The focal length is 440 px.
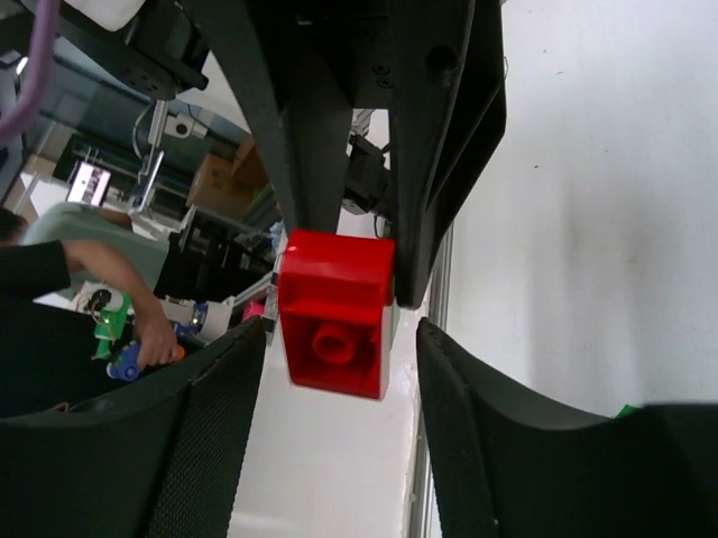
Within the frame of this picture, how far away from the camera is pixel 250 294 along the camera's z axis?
1116 mm

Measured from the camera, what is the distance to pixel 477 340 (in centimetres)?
44.7

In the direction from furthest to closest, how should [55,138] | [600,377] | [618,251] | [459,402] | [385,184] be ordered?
[55,138] > [385,184] > [618,251] > [600,377] > [459,402]

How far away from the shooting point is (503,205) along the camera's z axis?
18.96 inches

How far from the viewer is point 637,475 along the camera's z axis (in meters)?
0.037

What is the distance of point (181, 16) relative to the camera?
36.8 cm

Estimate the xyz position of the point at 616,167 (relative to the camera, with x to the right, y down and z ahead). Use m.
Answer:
(0.222, -0.094, 0.377)

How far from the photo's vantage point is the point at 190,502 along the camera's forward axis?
85 millimetres

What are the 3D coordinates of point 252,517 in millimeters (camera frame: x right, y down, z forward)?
(-179, 406, 732)

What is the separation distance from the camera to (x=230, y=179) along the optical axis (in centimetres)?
450.0

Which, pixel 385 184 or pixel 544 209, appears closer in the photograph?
pixel 544 209

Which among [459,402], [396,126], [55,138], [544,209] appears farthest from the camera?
[55,138]

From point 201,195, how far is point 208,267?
6.980 feet

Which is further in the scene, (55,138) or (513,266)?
(55,138)

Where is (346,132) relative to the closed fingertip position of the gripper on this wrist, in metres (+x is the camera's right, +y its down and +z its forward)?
(0.001, -0.075, 0.029)

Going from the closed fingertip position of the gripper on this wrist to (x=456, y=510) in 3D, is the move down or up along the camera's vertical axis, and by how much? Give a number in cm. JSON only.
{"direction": "down", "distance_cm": 3.1}

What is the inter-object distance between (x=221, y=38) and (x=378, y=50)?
52mm

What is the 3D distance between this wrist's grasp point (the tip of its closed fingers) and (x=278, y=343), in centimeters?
78.6

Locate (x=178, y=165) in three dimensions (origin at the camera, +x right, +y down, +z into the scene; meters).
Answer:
(-1.903, -1.163, 4.611)

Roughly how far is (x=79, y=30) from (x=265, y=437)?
67.5cm

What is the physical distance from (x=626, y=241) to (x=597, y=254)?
25mm

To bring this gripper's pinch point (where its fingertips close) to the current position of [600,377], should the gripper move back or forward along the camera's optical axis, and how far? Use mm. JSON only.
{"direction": "forward", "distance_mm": 179}

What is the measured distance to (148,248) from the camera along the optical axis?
210.8 cm

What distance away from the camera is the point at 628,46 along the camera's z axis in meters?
0.409

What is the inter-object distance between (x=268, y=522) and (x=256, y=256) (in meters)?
2.172

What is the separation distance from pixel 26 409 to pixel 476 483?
41.27 inches

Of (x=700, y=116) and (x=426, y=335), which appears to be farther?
(x=700, y=116)
